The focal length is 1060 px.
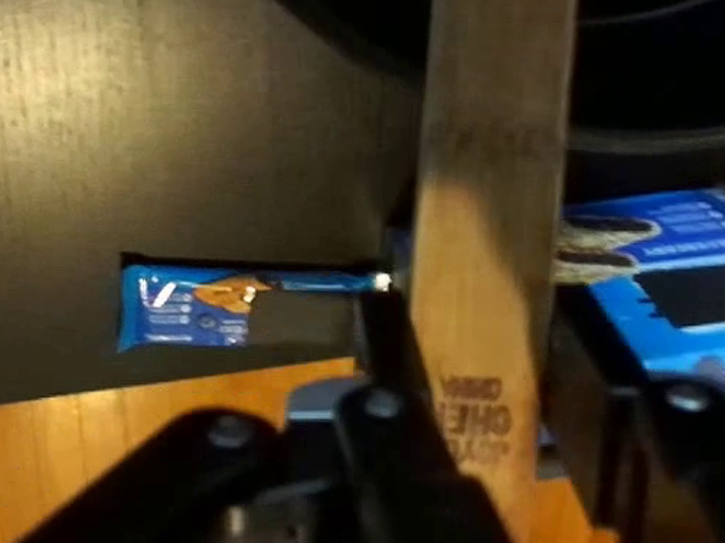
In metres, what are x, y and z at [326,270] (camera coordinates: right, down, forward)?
(-0.020, -0.001, 0.569)

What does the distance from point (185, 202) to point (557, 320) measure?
38.4 centimetres

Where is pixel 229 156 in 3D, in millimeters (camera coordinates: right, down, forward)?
(-66, -57, 519)

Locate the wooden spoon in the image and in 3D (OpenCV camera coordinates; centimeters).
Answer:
(499, 90), at (2.0, -2.7, 15.7)

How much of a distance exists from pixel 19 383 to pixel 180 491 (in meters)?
0.47

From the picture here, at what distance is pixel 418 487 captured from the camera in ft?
0.34

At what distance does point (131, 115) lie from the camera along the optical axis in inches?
19.40

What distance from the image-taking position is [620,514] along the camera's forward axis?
13.7cm

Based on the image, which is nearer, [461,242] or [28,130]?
[461,242]

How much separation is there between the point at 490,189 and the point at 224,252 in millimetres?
396

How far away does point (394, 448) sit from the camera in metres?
0.12

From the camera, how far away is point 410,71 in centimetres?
22.1

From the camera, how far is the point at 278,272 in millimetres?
559

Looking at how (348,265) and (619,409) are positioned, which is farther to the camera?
(348,265)

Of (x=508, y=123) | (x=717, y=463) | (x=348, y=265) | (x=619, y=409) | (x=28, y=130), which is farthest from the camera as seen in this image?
(x=348, y=265)

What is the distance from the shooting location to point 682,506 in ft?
0.35

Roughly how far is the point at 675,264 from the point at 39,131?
0.31 meters

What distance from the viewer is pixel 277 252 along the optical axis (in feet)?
1.82
